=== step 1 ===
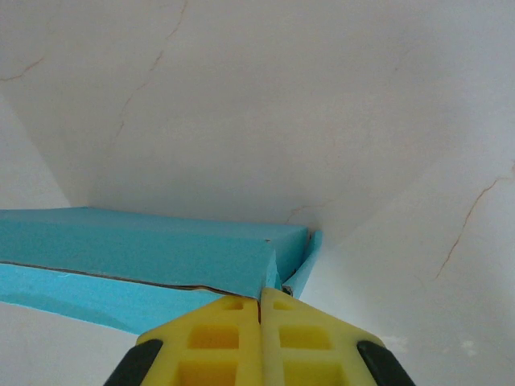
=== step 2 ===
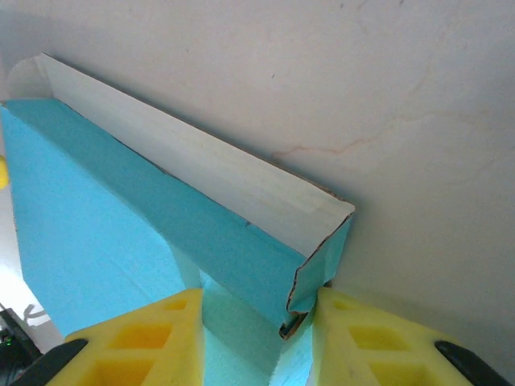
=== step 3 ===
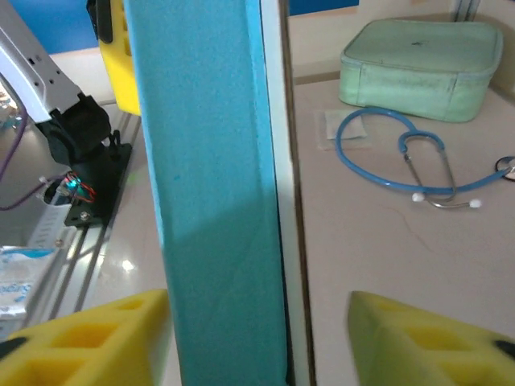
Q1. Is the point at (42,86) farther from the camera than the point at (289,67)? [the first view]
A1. Yes

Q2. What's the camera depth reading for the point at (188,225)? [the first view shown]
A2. About 23.2 cm

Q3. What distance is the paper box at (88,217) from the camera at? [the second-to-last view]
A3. About 13.6 cm

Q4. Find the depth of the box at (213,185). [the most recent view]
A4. About 7.2 cm

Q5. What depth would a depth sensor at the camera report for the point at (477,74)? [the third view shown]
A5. About 49.2 cm

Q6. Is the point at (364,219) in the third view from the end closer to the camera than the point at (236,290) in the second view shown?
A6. No

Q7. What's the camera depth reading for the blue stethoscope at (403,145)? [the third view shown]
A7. About 51.6 cm

